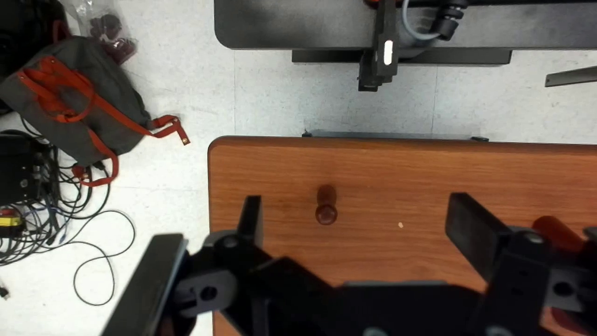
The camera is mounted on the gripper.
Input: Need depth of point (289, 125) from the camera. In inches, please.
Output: Maybe 43.0in.
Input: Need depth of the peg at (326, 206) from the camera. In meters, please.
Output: Looks like 0.273m.
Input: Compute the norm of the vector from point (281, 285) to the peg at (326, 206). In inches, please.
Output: It comes to 7.4in.
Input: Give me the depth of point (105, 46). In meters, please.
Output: The camera is 1.066m from point (105, 46).
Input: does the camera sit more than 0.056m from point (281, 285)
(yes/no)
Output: yes
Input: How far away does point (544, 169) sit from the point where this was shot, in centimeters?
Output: It's about 31.2cm away.
